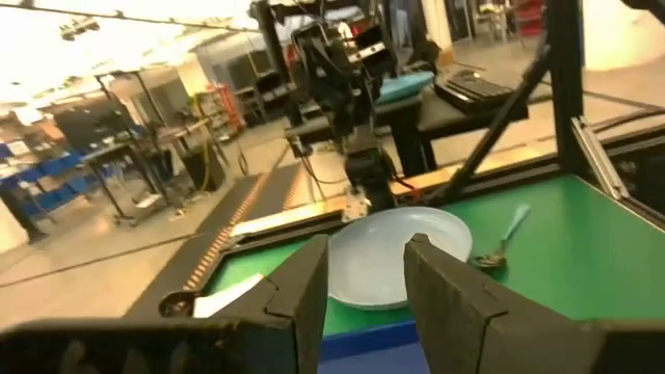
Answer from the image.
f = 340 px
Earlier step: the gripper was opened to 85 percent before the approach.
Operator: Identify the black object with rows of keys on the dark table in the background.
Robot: a keyboard
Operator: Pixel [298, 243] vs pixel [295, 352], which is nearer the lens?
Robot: Pixel [295, 352].
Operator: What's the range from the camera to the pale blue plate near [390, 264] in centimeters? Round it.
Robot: Roughly 58 cm.
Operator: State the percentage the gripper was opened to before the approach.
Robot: The gripper was opened to 85 percent.
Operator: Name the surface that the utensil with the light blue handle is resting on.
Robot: the green tabletop
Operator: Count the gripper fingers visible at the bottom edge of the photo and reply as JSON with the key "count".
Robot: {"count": 2}
